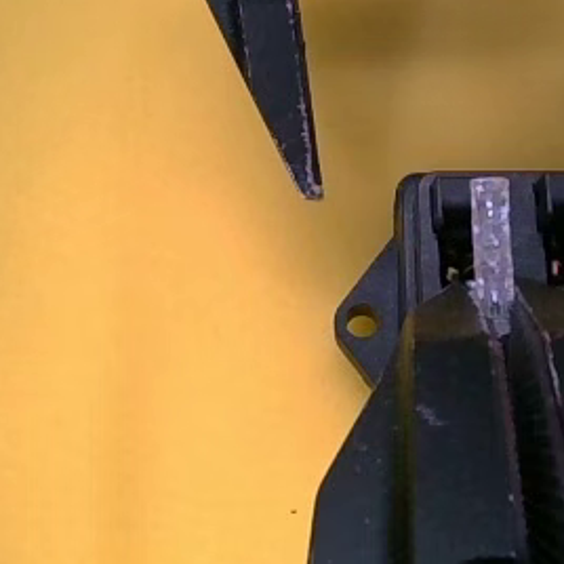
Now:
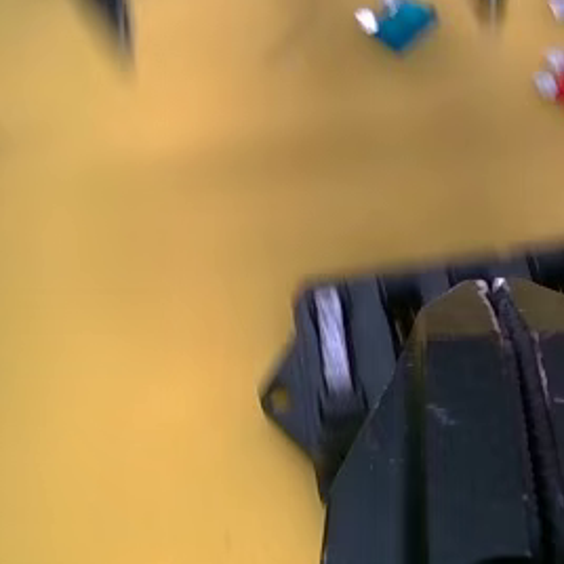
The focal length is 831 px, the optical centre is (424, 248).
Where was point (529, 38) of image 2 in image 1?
out of view
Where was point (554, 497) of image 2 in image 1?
on the gripper
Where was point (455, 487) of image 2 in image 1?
on the gripper
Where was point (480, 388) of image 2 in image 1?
on the gripper
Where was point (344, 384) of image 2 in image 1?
hidden
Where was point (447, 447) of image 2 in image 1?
on the gripper
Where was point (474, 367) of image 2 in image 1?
on the gripper
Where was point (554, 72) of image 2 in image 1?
out of view
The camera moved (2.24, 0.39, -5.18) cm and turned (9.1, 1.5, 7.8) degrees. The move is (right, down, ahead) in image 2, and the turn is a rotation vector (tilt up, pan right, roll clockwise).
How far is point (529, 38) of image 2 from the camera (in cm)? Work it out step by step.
Same point in image 1: out of view, so can't triangulate
Depth ≈ 24.5 cm
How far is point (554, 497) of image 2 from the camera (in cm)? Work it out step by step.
Same point in image 1: it moves with the camera, so can't triangulate
Depth ≈ 6.2 cm
